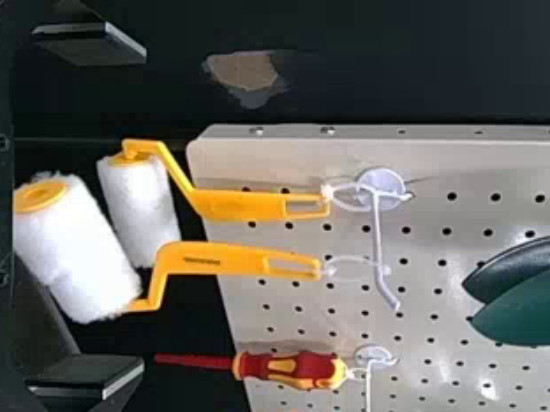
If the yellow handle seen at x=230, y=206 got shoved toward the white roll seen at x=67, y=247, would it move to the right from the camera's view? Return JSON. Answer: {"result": "no"}
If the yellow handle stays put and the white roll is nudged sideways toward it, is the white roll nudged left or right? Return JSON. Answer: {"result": "right"}
